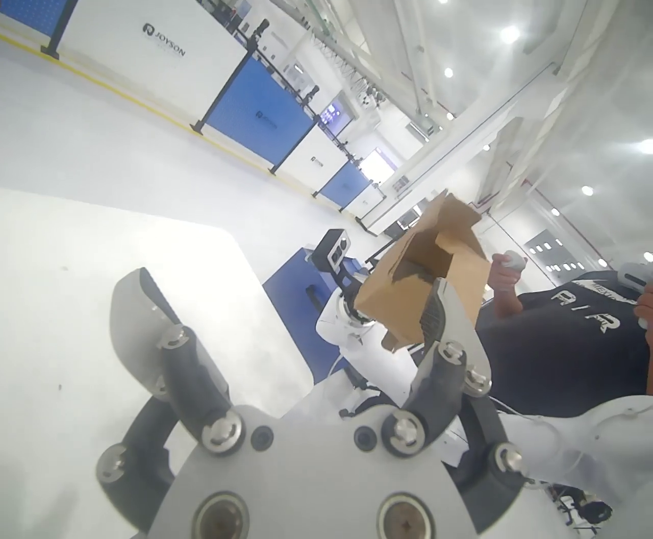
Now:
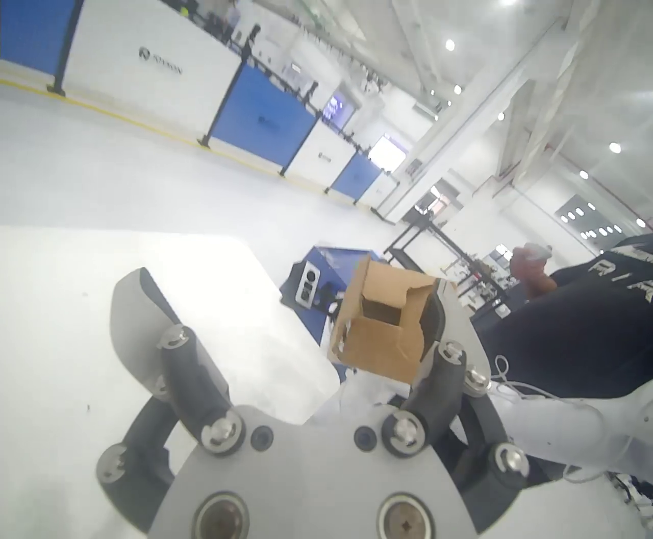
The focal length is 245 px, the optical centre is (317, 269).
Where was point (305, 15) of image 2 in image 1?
[315, 19]
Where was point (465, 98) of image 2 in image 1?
[456, 125]
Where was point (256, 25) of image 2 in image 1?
[265, 20]
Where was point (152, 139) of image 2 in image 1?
[143, 117]
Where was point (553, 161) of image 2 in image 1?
[529, 195]
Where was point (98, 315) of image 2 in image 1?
[77, 292]
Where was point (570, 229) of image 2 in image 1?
[536, 261]
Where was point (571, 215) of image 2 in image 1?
[539, 248]
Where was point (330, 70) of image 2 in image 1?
[332, 77]
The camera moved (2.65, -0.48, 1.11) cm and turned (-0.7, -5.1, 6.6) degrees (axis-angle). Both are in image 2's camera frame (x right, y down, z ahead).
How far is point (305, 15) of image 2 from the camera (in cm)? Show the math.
Same point in image 1: (315, 19)
Lens distortion: too large to triangulate
Depth ≈ 454.3 cm
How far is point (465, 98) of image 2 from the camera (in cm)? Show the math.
Same point in image 1: (456, 125)
Lens distortion: too large to triangulate
Depth ≈ 490.2 cm
